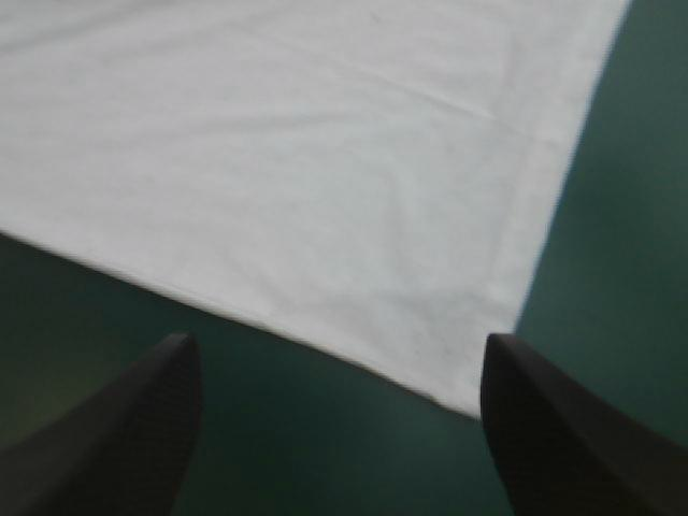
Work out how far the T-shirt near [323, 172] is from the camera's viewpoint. Roughly 11.4 inches
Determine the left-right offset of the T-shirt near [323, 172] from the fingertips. Left by 0.4 inches
